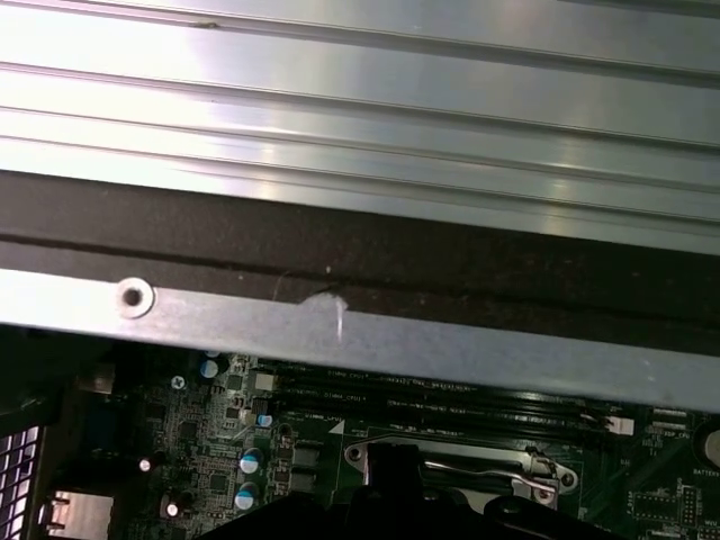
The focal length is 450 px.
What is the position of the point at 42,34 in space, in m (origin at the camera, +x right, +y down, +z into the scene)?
(-0.171, -0.131, 0.238)

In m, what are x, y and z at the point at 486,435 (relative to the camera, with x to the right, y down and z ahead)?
(0.057, 0.070, 0.196)

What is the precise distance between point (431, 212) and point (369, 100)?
6.8 centimetres

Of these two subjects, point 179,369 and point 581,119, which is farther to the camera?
point 581,119

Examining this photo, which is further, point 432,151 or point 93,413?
point 432,151

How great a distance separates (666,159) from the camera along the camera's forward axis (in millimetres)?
229

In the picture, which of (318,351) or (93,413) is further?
(93,413)

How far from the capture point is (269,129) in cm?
23.7

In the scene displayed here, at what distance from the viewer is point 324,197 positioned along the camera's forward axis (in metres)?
0.237

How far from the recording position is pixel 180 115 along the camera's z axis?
9.36 inches

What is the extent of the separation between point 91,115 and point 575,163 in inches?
10.20

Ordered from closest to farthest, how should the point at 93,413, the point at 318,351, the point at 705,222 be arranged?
the point at 318,351
the point at 93,413
the point at 705,222

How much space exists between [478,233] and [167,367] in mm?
184

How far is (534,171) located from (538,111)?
0.104ft

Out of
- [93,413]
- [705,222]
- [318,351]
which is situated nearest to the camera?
[318,351]

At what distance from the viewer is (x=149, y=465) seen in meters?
0.185

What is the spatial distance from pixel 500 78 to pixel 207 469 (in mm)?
241

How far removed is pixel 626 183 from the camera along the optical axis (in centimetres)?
23.1

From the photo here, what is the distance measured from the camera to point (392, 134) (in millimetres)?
235

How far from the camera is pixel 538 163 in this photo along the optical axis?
23.2 cm

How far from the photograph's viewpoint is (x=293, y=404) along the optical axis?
0.645 ft

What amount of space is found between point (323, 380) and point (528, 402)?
0.299 ft

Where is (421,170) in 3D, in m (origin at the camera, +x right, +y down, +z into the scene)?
(0.033, -0.056, 0.235)
